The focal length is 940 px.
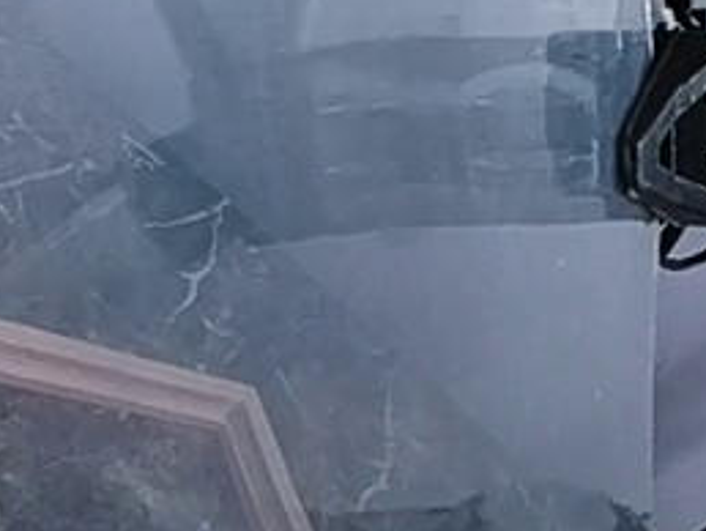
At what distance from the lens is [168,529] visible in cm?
41.5

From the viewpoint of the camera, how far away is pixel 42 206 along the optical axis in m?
0.525

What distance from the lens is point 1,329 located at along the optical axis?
1.346ft

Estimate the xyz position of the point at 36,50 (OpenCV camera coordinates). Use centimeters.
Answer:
(-23.2, -16.0, 65.5)

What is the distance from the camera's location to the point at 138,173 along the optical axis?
630 mm

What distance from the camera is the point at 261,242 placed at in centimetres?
68.5

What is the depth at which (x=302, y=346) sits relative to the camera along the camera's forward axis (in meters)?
0.620

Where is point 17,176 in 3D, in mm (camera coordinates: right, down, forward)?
(-196, -54, 526)

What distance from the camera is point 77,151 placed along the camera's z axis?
0.596 m

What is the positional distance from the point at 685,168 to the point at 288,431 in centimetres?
31.2

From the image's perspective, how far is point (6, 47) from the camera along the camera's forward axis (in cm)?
62.8

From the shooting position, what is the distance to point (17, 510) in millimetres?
359

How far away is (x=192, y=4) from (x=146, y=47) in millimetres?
55

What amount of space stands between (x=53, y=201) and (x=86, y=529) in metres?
0.226

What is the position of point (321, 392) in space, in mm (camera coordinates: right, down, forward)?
(-20, 81, 594)

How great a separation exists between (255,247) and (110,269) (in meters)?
0.162
